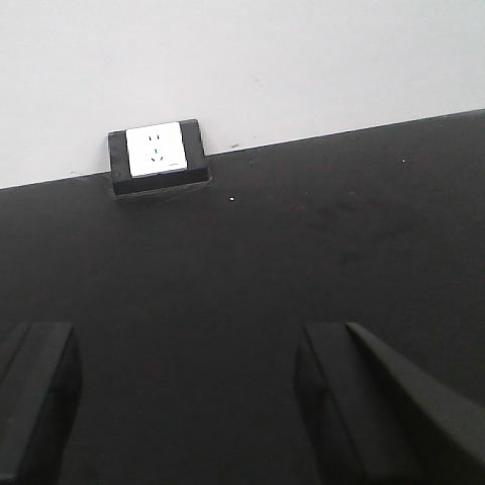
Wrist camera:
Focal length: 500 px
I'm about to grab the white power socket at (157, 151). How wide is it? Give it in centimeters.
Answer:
8 cm
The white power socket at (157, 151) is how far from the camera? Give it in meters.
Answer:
0.76 m
